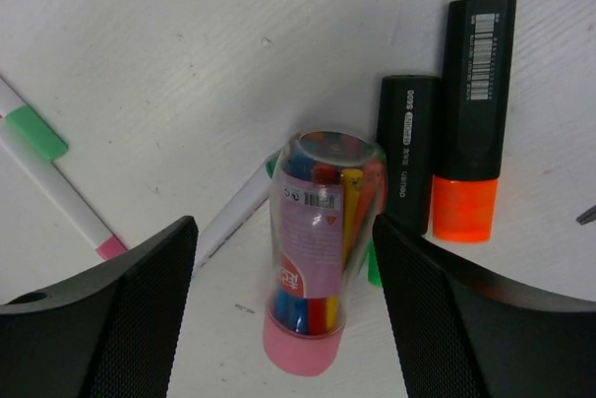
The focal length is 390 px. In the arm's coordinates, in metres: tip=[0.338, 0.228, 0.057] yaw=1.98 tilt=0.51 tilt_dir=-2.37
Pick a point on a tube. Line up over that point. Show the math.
Tube: pixel (306, 254)
Where the gripper would land: (289, 207)
Error right in the image: about 0.007 m
Error up in the image: about -0.022 m
Image right, in the arm's axes = (cos(yaw), sin(yaw)) = (cos(1.98), sin(1.98)) = (-0.398, 0.917)
Image up, in the arm's axes = (-sin(yaw), cos(yaw)) = (-0.917, -0.398)
Move = error right * image right + error up * image up = 0.007 * (-0.398, 0.917) + (-0.022) * (-0.917, -0.398) = (0.017, 0.015) m
New position = tip + move = (0.338, 0.228) + (0.017, 0.015) = (0.355, 0.243) m
Length of the move = sqrt(0.017^2 + 0.015^2) = 0.023 m
Lined up already (within 0.02 m)? 0.023 >= 0.02, so no
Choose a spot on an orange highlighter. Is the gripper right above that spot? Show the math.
Orange highlighter: pixel (472, 117)
Where the gripper would land: (289, 207)
Error right in the image: about 0.070 m
Error up in the image: about 0.034 m
Image right, in the arm's axes = (cos(yaw), sin(yaw)) = (cos(1.98), sin(1.98)) = (-0.398, 0.917)
Image up, in the arm's axes = (-sin(yaw), cos(yaw)) = (-0.917, -0.398)
Move = error right * image right + error up * image up = 0.070 * (-0.398, 0.917) + 0.034 * (-0.917, -0.398) = (-0.059, 0.051) m
New position = tip + move = (0.338, 0.228) + (-0.059, 0.051) = (0.279, 0.279) m
Length of the move = sqrt((-0.059)^2 + 0.051^2) = 0.078 m
Lined up (within 0.02 m)? 0.078 >= 0.02, so no
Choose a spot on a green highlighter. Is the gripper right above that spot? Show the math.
Green highlighter: pixel (404, 151)
Where the gripper would land: (289, 207)
Error right in the image: about 0.045 m
Error up in the image: about 0.018 m
Image right, in the arm's axes = (cos(yaw), sin(yaw)) = (cos(1.98), sin(1.98)) = (-0.398, 0.917)
Image up, in the arm's axes = (-sin(yaw), cos(yaw)) = (-0.917, -0.398)
Move = error right * image right + error up * image up = 0.045 * (-0.398, 0.917) + 0.018 * (-0.917, -0.398) = (-0.034, 0.034) m
New position = tip + move = (0.338, 0.228) + (-0.034, 0.034) = (0.304, 0.262) m
Length of the move = sqrt((-0.034)^2 + 0.034^2) = 0.048 m
Lined up (within 0.02 m)? 0.048 >= 0.02, so no
